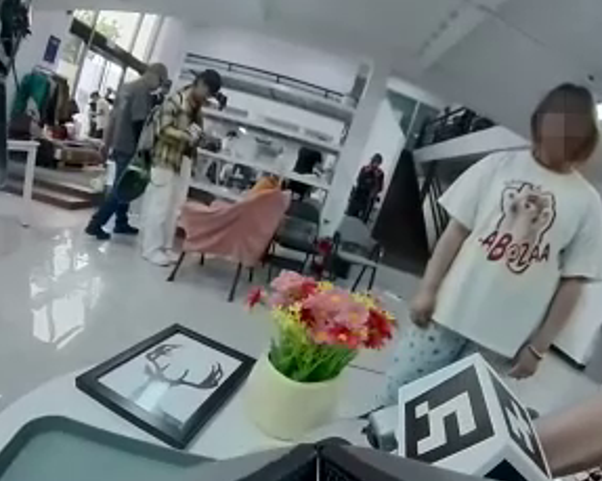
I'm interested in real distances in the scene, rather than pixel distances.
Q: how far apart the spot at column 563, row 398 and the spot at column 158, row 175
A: approx. 4.25 m
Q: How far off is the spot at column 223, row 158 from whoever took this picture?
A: approx. 3.40 m
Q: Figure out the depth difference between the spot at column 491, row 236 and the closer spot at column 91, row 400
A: approx. 0.56 m
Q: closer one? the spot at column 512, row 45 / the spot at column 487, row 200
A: the spot at column 487, row 200
